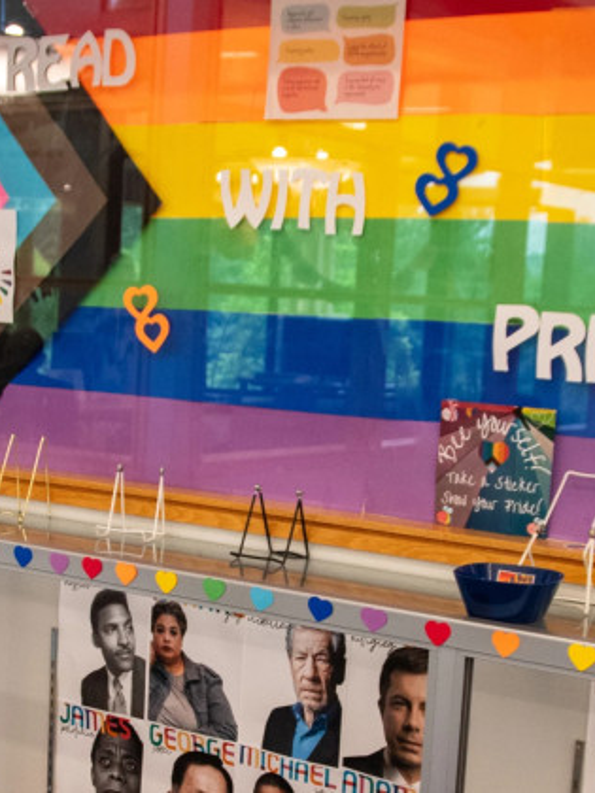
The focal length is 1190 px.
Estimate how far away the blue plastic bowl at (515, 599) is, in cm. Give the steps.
Edge pixels: (453, 573), (560, 584)
Actual span ≈ 17.3 cm
Span in pixels = √((560 − 453)² + (584 − 573)²) = 108 px
Depth = focal length × actual span ÷ span in pixels = 1190 × 17.3 ÷ 108 = 190.6 cm
